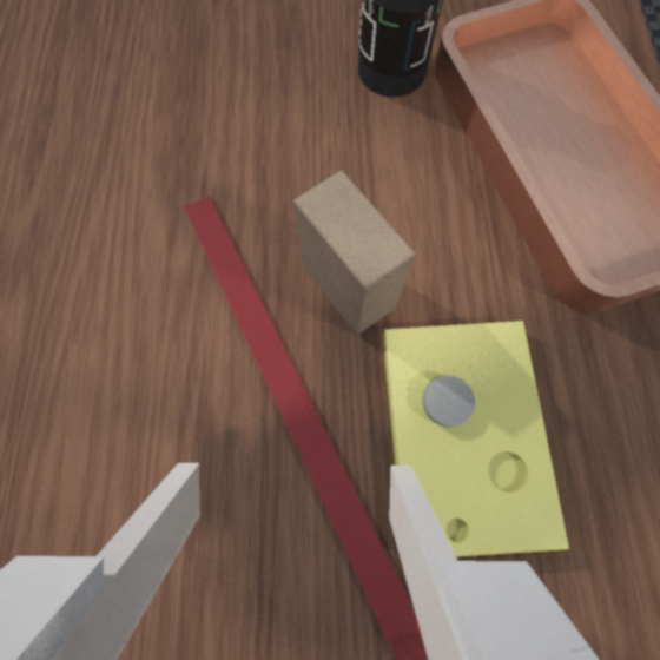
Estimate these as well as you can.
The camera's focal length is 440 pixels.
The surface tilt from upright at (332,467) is 90 degrees.
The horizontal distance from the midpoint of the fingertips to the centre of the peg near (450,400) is 7.7 cm.
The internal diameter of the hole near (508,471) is 1.8 cm.
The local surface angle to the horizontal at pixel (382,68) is 89 degrees.
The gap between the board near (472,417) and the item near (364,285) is 0.7 cm.
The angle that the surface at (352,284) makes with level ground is 90 degrees.
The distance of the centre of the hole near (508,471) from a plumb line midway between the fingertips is 9.3 cm.
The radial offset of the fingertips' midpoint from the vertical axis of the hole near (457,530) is 7.0 cm.
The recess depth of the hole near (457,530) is 0.4 cm.
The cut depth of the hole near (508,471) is 0.3 cm.
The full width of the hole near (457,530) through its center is 1.0 cm.
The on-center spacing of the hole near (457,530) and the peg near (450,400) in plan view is 5.6 cm.
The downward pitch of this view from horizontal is 73 degrees.
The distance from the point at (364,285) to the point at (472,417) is 8.8 cm.
